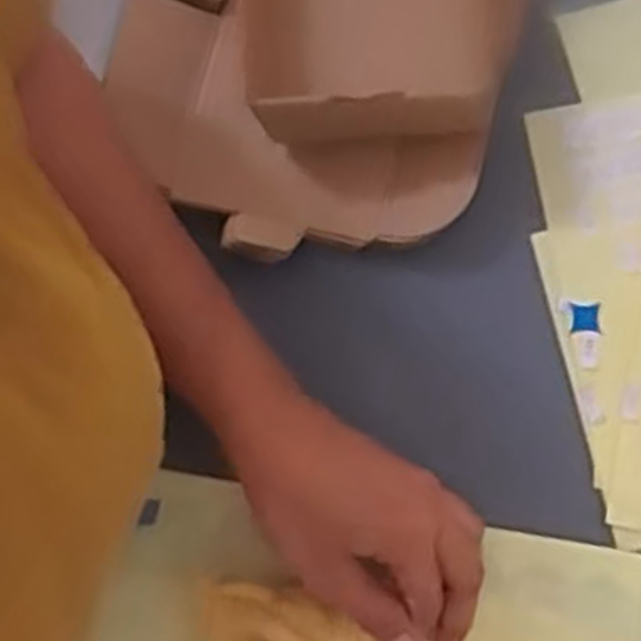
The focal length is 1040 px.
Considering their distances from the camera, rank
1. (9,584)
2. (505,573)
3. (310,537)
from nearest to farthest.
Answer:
(9,584), (310,537), (505,573)

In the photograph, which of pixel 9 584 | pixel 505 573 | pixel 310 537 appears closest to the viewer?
pixel 9 584

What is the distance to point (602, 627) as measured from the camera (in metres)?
0.506

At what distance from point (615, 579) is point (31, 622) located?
0.972ft

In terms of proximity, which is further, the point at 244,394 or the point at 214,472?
the point at 214,472

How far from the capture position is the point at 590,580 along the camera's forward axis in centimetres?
51.0

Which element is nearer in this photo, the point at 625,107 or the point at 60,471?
the point at 60,471

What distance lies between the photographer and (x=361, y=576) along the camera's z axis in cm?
46.4

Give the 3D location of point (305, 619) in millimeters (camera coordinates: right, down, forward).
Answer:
(-6, 132, 491)

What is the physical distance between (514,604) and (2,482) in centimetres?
28.9

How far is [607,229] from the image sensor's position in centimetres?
52.0

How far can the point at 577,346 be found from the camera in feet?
1.699

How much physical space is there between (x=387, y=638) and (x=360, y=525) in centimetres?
5.4

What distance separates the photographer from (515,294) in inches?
20.78

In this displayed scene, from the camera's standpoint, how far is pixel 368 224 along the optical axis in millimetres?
513

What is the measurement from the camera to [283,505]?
1.502ft

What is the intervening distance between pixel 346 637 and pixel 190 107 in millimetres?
261

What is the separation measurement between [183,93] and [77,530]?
26.2 cm

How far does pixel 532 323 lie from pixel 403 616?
0.153m

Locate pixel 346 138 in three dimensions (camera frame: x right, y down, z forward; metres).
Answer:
(0.012, -0.090, 0.509)

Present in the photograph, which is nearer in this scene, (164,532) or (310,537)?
(310,537)

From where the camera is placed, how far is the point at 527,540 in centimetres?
51.3

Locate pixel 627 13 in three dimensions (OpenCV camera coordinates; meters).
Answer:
(0.163, -0.162, 0.529)
